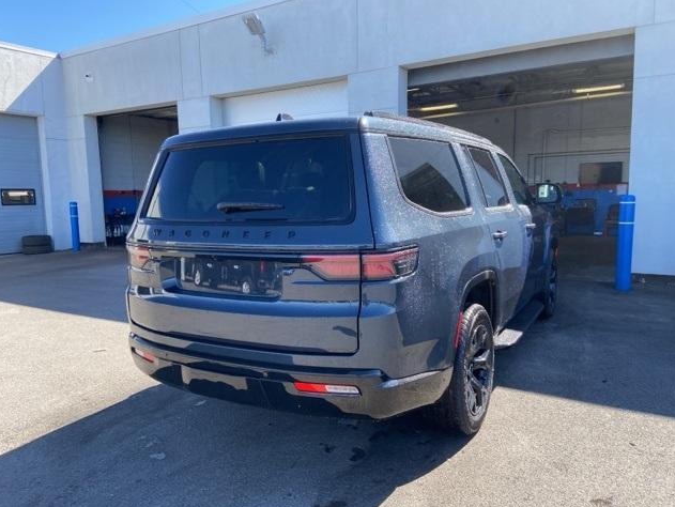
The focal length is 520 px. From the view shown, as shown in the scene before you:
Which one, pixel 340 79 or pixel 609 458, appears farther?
pixel 340 79

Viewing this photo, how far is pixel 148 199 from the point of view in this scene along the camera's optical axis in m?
3.35

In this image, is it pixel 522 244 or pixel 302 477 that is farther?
pixel 522 244

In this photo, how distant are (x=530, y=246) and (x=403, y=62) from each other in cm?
661

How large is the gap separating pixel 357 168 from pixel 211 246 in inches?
35.1

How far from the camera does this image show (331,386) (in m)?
2.54

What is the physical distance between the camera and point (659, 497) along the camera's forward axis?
2686mm

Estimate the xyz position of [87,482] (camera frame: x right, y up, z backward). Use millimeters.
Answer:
(-1422, -1304, -2965)

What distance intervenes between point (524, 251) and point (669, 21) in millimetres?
6088

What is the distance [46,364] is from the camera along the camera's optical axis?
5.07m

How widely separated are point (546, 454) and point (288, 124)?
8.09 ft

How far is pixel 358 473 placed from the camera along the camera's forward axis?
9.79ft

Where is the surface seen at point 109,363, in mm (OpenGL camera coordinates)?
(-2201, -1059, -5043)

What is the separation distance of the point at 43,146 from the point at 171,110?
154 inches

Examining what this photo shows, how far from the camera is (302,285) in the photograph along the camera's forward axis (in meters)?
2.57

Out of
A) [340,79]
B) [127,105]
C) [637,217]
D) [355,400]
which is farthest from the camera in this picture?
[127,105]

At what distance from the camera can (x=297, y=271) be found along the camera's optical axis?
257cm

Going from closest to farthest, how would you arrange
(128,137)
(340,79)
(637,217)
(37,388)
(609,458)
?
(609,458) < (37,388) < (637,217) < (340,79) < (128,137)

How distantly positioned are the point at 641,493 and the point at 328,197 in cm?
224

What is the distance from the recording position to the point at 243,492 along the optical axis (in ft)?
9.28

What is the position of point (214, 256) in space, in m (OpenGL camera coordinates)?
(-0.66, -0.01, -2.82)

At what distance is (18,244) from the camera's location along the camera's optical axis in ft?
50.9

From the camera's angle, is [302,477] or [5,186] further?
[5,186]
